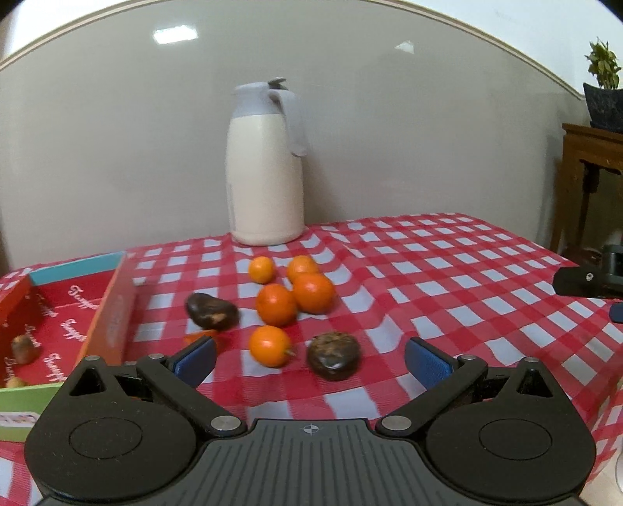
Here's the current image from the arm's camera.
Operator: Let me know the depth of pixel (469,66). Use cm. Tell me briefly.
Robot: The depth is 55.0 cm.
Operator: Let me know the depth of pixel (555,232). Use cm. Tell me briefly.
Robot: The depth is 74.2 cm.
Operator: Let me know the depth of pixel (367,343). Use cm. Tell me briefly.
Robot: The depth is 24.1 cm.
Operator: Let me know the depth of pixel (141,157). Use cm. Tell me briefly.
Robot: The depth is 47.0 cm.
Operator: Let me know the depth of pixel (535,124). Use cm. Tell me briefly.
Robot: The depth is 66.8 cm.
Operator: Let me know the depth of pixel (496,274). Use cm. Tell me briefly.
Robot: The depth is 35.0 cm.
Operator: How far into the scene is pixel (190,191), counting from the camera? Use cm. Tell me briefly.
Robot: About 52.4 cm from the camera.
